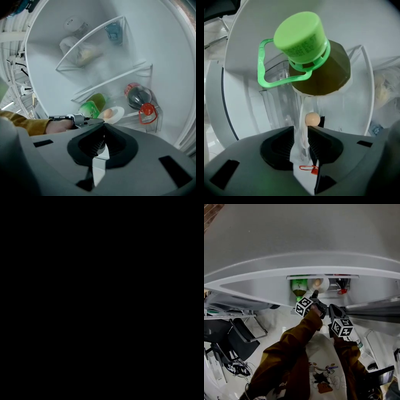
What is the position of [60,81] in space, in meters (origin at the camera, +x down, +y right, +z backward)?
(-0.096, -0.213, -0.300)

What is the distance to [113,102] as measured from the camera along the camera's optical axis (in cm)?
45.5

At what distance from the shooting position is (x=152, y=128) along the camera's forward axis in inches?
7.77

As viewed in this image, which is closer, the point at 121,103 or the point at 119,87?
the point at 121,103

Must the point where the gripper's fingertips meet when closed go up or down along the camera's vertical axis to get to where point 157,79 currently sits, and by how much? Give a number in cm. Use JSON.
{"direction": "up", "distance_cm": 11.3}

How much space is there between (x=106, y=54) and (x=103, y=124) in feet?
1.590

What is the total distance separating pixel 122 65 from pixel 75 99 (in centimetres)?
41.5

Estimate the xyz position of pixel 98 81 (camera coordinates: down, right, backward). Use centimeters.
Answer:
(-15.4, 0.4, -51.0)

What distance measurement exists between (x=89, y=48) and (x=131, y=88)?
0.379 metres

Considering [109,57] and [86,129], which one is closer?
[86,129]

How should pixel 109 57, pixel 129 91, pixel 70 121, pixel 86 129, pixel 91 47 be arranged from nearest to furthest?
pixel 86 129, pixel 70 121, pixel 129 91, pixel 91 47, pixel 109 57

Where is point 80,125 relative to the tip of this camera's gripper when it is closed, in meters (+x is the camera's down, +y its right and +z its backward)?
(0.016, -0.047, -0.025)

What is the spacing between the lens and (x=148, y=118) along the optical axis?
0.554 feet

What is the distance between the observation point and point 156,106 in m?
0.170

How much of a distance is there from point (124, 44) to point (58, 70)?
1.474 feet

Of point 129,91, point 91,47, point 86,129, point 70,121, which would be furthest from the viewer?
point 91,47

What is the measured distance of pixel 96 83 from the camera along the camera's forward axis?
20.79 inches

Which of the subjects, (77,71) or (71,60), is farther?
(77,71)

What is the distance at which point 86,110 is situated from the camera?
28.1 centimetres

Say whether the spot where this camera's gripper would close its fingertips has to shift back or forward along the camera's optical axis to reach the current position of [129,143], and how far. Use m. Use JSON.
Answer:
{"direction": "back", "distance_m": 0.061}

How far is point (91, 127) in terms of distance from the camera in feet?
0.298

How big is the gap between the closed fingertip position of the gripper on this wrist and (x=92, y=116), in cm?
18.7

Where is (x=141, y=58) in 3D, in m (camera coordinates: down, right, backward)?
(-0.173, 0.182, -0.180)

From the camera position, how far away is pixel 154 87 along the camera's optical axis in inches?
6.63

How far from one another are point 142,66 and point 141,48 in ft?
0.280

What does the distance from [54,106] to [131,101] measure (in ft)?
1.116

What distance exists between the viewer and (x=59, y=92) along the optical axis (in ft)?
0.919
